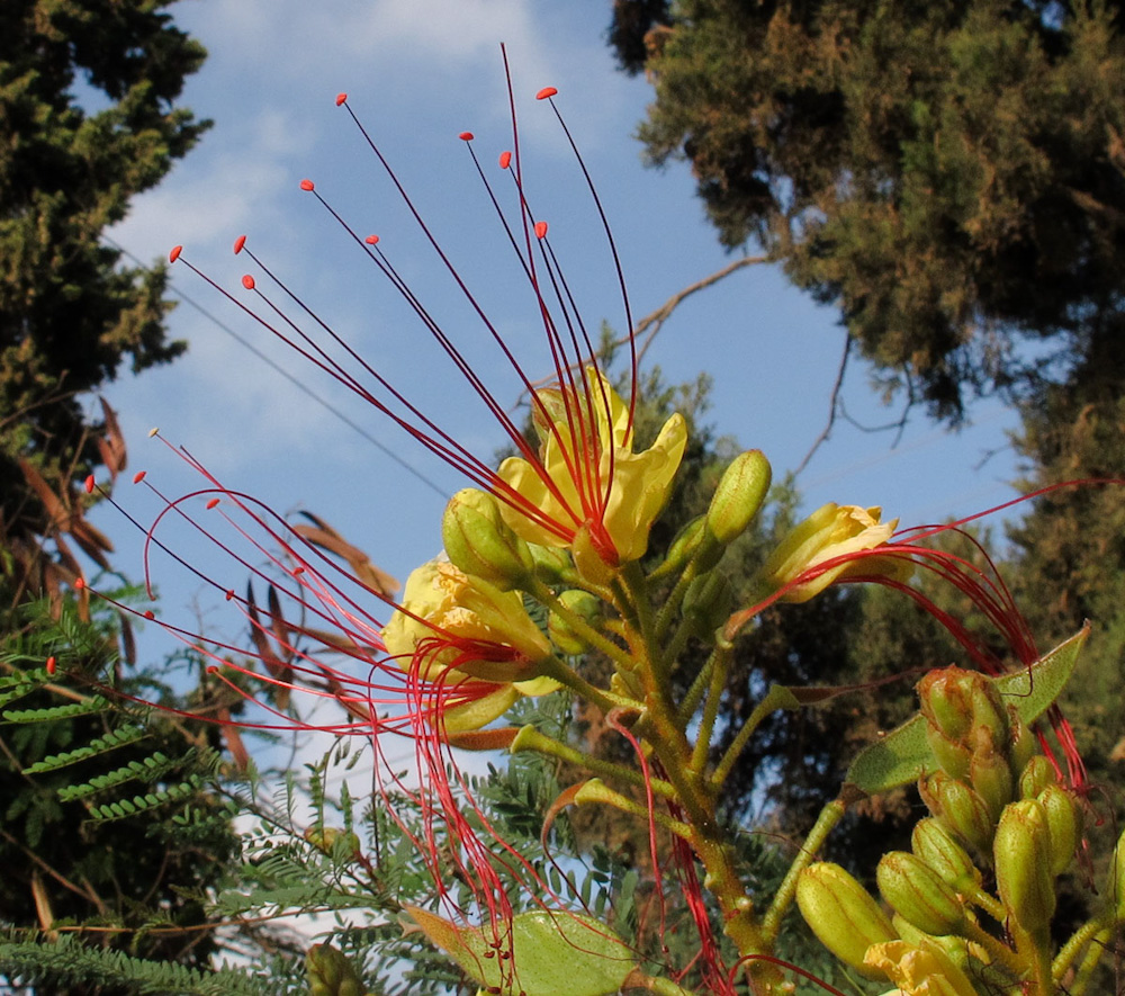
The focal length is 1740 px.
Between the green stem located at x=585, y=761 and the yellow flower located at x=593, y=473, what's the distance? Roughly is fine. The yellow flower located at x=593, y=473 lies at a distance from the green stem located at x=585, y=761 of about 5 cm.
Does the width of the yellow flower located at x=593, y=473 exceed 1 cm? Yes.
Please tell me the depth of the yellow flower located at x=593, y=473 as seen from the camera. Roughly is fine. Relative to the camera, the yellow flower located at x=593, y=473 sits at a depth of 27 cm.
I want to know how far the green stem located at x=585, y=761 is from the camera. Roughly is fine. The green stem located at x=585, y=761 has a depth from the camera of 26 cm.
